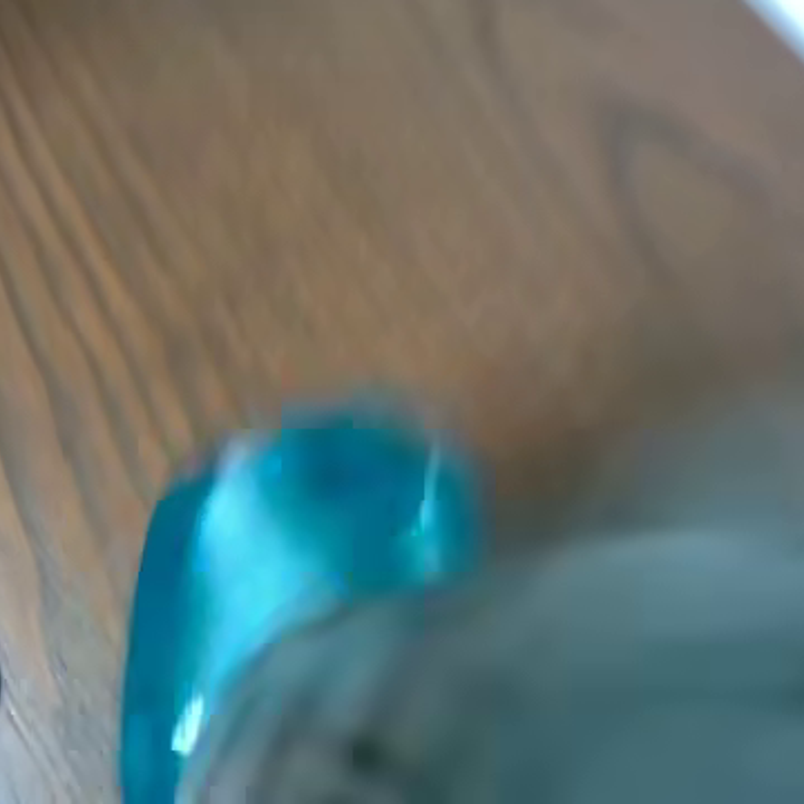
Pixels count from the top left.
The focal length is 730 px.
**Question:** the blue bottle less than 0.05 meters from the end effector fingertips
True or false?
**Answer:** False.

